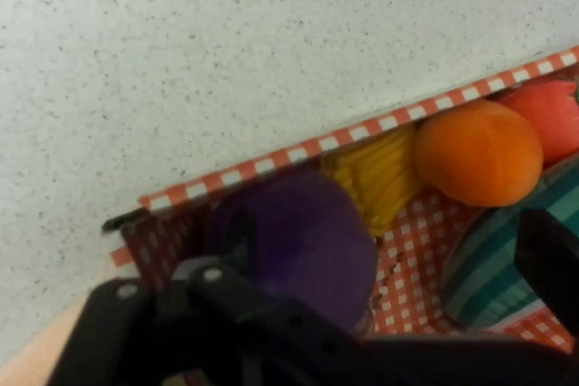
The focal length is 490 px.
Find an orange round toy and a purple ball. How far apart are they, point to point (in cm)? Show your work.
Orange round toy: at (477, 150), depth ≈ 21.3 cm
Purple ball: at (313, 255), depth ≈ 18.0 cm
Offset in the image plane ≈ 8.3 cm
Depth offset = 21.3 − 18.0 = 3.3 cm
Straight-line distance = √(offset in the image plane² + depth offset²) = √(8.3² + 3.3²) = 8.9 cm
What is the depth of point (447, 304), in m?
0.263
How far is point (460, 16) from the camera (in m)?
0.263
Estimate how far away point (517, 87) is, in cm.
23.8
